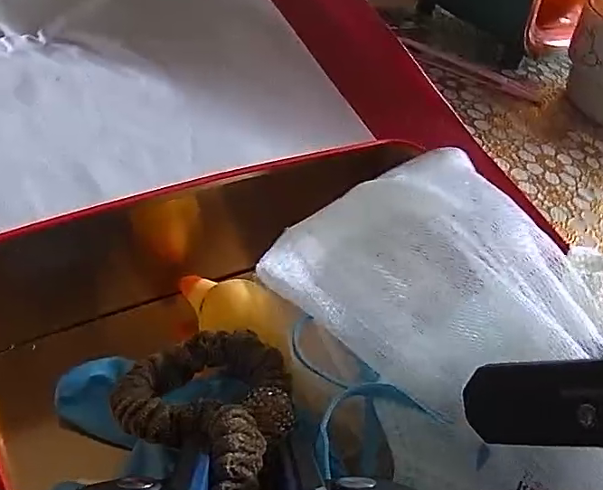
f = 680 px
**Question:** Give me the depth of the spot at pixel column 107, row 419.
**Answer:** The distance between the lens and the spot at pixel column 107, row 419 is 18.8 centimeters.

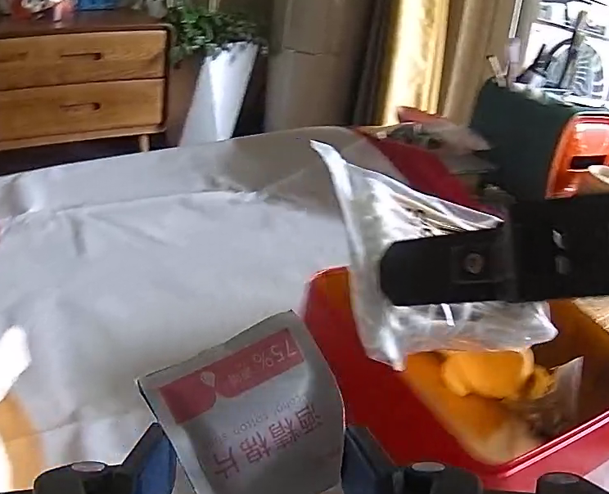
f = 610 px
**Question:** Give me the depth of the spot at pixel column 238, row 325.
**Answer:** The distance between the lens and the spot at pixel column 238, row 325 is 44.2 centimeters.

